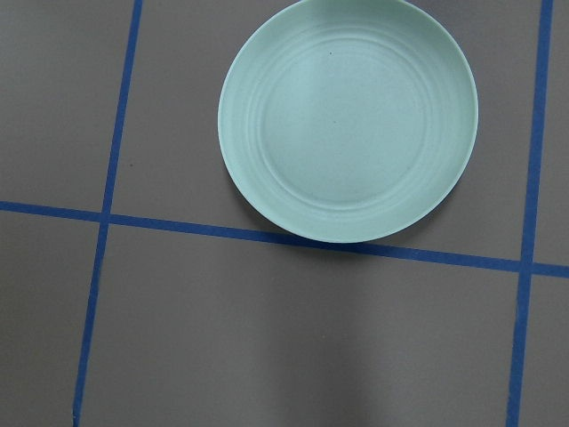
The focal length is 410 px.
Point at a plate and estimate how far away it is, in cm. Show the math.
Location: (348, 111)
Endpoints: (218, 121), (476, 121)
Apparent span = 476 - 218 = 258 px
Physical span ≈ 23.0 cm
Distance = focal length · physical span / apparent span = 410 · 23.0 / 258 = 36.6 cm
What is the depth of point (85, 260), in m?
0.431
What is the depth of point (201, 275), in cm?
40.9
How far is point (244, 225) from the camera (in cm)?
40.6
